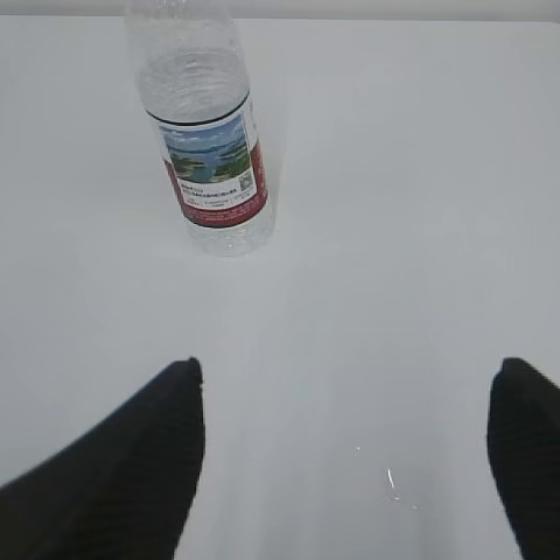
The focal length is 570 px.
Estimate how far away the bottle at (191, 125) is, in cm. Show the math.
Real span ≈ 5.8 cm
Edge pixels: (155, 133), (253, 114)
Span in the image = sqrt((253 - 155)^2 + (133 - 114)^2) = 100 px
Depth = focal length * real span / span in the image = 570 * 5.8 / 100 = 33.1 cm
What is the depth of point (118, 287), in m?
0.405
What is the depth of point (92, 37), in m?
0.591
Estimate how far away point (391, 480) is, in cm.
32.5
